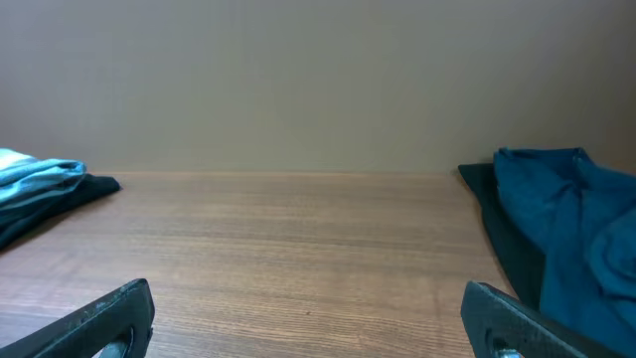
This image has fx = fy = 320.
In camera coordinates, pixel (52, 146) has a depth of 727 mm.
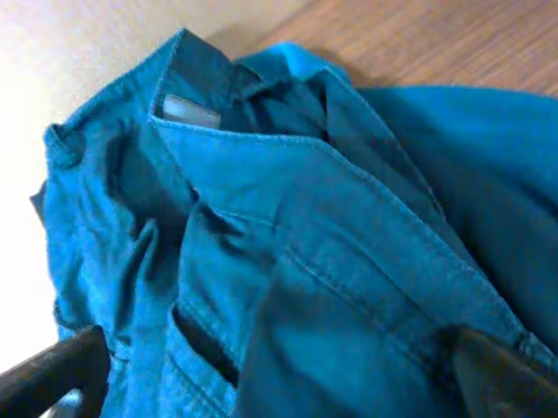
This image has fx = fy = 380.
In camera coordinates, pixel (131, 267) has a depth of 177 mm.
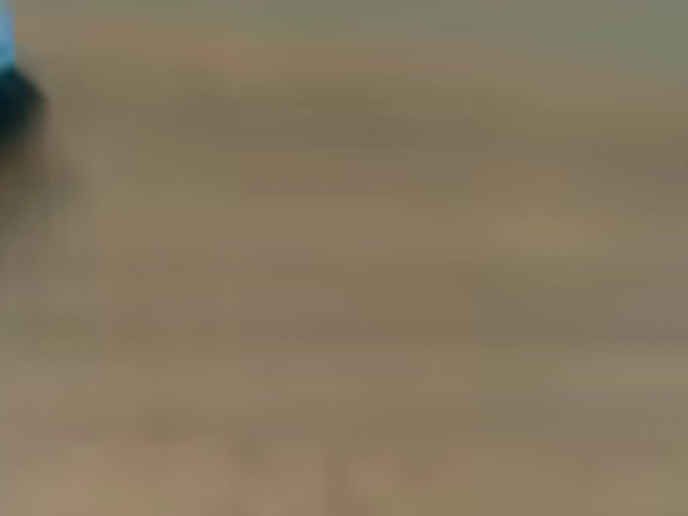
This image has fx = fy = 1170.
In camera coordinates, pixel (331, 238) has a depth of 486 mm.
